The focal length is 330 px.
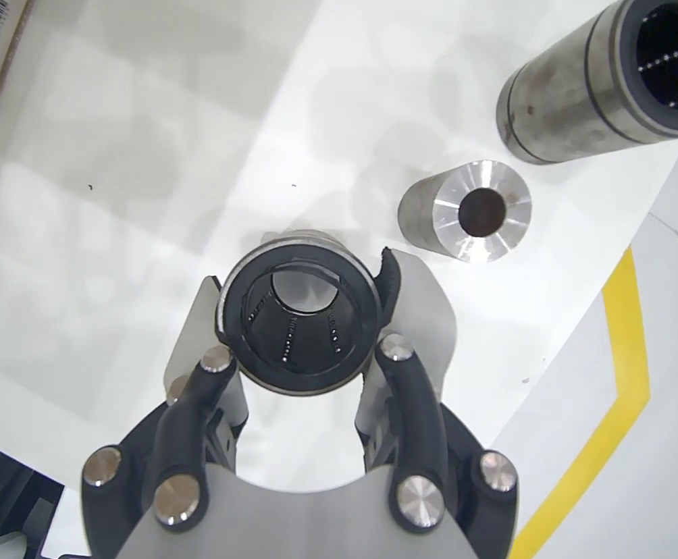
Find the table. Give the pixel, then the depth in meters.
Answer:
(162, 136), 0.153 meters

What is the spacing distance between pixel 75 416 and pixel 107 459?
158 mm

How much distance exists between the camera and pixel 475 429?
0.194 metres

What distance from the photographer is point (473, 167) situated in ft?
0.384

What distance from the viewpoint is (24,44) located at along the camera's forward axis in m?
0.139

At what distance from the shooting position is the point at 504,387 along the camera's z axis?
7.48 inches

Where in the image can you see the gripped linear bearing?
(298, 334)

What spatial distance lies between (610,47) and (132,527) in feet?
0.584

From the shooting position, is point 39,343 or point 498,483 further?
point 39,343

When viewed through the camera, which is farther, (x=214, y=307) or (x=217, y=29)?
(x=217, y=29)

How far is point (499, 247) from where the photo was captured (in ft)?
0.402

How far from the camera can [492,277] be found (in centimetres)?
17.6

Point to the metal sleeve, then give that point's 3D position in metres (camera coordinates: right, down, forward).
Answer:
(467, 210), at (0.048, -0.026, 0.126)

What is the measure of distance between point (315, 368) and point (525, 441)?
1.020 metres

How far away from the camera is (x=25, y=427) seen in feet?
0.576

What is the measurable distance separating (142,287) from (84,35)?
0.131 metres

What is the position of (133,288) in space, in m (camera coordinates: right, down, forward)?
(-0.113, 0.005, 0.165)

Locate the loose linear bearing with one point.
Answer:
(575, 102)

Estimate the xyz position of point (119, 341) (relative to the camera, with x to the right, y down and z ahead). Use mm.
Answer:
(-125, 35, 170)

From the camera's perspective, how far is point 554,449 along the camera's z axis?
0.894m

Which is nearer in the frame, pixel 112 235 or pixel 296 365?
pixel 296 365
